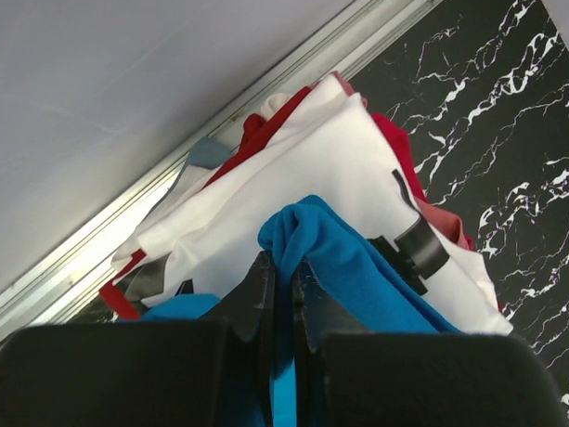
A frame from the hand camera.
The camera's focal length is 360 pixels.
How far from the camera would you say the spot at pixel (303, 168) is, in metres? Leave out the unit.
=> 0.238
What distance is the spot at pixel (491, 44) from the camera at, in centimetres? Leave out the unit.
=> 38.0
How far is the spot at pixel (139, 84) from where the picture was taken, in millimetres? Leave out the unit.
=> 148
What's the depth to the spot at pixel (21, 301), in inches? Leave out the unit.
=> 14.3
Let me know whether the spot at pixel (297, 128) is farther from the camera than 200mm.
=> Yes
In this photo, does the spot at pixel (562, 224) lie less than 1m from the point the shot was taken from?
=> Yes
